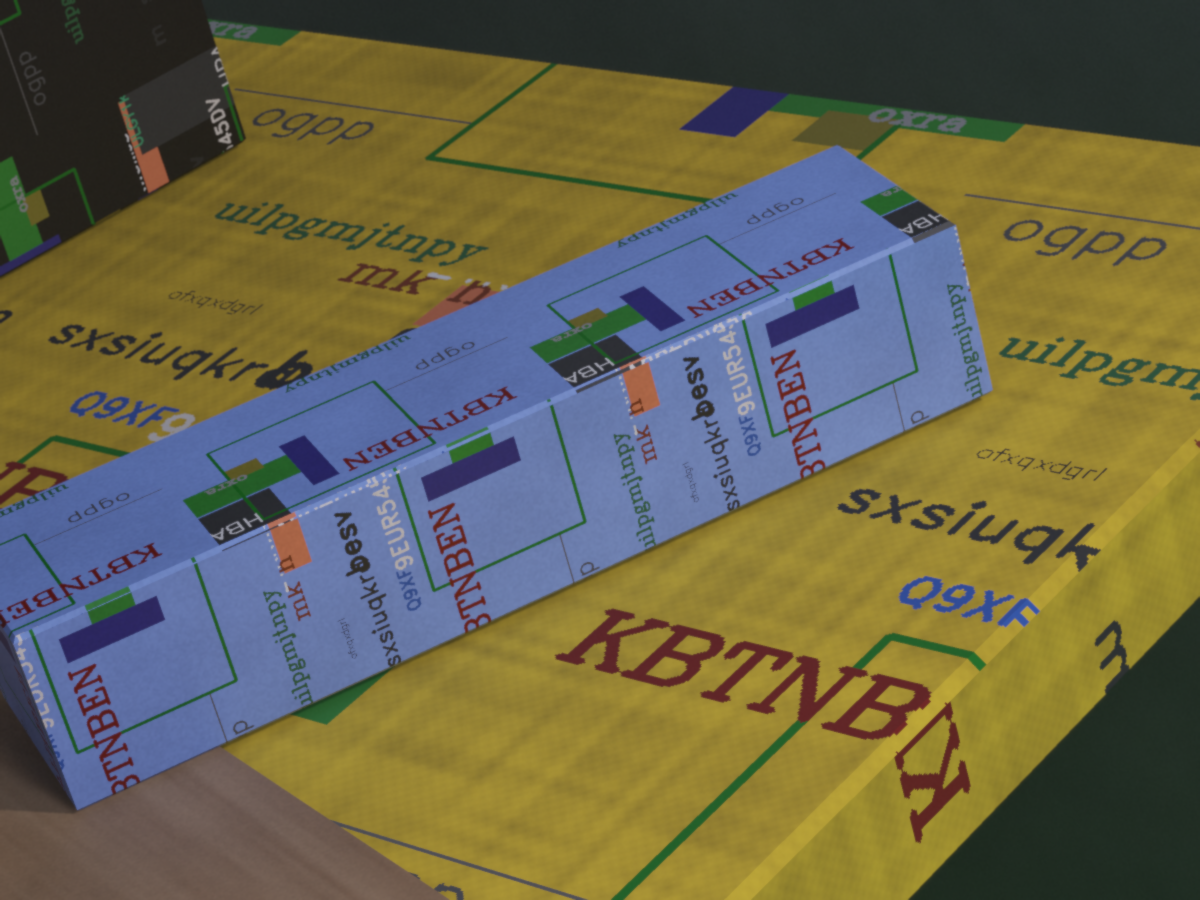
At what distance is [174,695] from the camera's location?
64.3 centimetres

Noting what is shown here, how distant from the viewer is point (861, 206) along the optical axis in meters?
0.683

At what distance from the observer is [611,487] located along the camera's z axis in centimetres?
66.2

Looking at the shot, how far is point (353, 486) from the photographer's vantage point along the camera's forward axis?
2.107 ft

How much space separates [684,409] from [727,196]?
0.177 ft

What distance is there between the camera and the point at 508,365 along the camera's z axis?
0.665 m

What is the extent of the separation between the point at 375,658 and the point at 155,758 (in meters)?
0.041

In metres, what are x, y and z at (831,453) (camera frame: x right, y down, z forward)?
(0.040, 0.001, 0.678)

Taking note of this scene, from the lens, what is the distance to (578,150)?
817mm

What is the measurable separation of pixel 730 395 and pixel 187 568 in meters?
0.099

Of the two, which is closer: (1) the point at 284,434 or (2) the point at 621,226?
(1) the point at 284,434

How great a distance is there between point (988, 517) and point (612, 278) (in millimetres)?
80

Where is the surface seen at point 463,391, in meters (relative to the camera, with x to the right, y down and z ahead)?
(-0.023, -0.010, 0.661)

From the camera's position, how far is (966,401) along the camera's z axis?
0.686m

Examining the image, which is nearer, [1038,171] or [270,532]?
[270,532]

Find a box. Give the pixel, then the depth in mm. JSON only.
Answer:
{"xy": [475, 467], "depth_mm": 650}

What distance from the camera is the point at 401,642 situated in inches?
25.86

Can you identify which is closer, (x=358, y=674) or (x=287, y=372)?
(x=358, y=674)
